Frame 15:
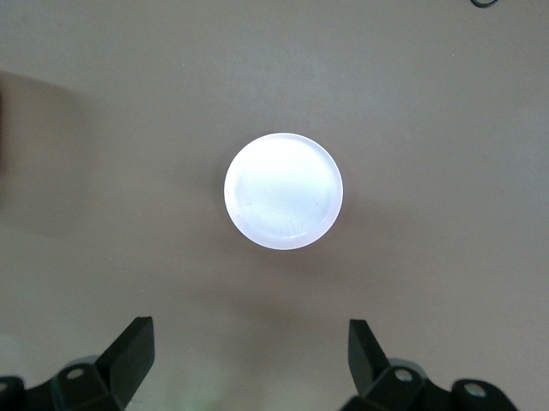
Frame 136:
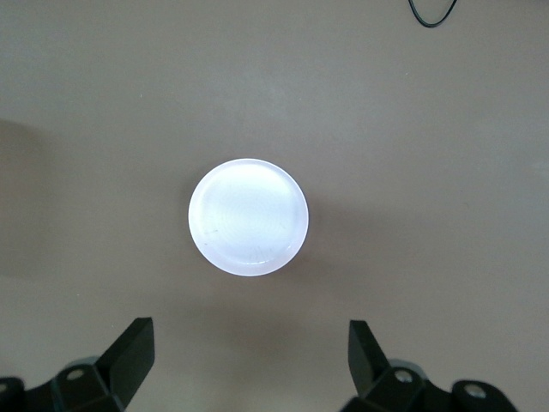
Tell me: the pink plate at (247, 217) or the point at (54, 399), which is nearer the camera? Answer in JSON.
{"result": "point at (54, 399)"}
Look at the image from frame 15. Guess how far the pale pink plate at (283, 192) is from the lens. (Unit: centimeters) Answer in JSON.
{"result_cm": 53.5}
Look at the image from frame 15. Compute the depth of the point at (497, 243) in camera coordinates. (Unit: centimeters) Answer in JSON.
{"result_cm": 53.8}
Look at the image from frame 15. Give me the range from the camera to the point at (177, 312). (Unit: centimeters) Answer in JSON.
{"result_cm": 60.1}
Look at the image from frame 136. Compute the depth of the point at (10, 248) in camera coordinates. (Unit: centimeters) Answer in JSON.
{"result_cm": 55.3}
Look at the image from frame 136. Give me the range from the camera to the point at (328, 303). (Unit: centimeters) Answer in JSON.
{"result_cm": 55.8}
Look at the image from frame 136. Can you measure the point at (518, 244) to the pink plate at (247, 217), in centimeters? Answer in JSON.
{"result_cm": 43.9}
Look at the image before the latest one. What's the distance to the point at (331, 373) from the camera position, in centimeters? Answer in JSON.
{"result_cm": 61.2}
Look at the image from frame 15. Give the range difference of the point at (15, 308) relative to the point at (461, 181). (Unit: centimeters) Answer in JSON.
{"result_cm": 10.0}
